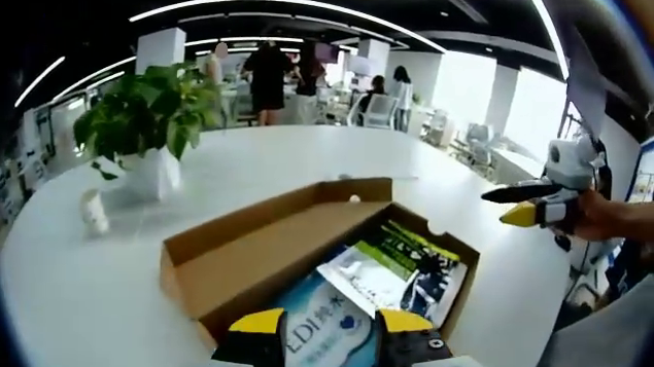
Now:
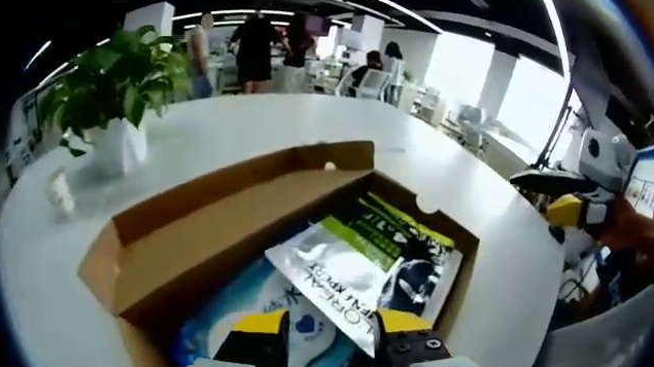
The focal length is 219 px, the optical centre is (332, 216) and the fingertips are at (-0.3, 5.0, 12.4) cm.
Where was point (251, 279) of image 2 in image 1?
[304, 289]
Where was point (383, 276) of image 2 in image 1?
[404, 284]
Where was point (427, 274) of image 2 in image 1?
[438, 283]
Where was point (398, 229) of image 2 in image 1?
[414, 249]
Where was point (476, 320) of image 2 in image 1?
[480, 323]
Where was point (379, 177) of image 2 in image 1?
[397, 208]
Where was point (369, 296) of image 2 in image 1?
[394, 299]
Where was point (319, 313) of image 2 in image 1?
[360, 312]
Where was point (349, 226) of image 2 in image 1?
[376, 248]
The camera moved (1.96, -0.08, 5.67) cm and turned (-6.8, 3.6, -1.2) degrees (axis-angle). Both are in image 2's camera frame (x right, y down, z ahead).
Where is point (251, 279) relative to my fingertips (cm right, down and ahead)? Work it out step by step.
Same point in image 1: (304, 289)
Lens distortion: too large to triangulate
Depth ≈ 16.0 cm
Right of the camera ≈ -6.4 cm
Down from the camera ≈ 5.0 cm
From the fingertips = (right, down, depth) - fingertips = (-6.4, 5.0, 16.0) - (-0.3, 5.0, 12.4) = (-6.1, 0.0, 3.6) cm
Between the fingers? no
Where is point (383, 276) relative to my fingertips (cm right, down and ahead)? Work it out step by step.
Same point in image 1: (404, 284)
Lens distortion: too large to triangulate
Depth ≈ 16.6 cm
Right of the camera ≈ 4.1 cm
Down from the camera ≈ 4.8 cm
From the fingertips = (right, down, depth) - fingertips = (4.1, 4.8, 16.6) - (-0.3, 5.0, 12.4) = (4.4, -0.2, 4.2) cm
Between the fingers? no
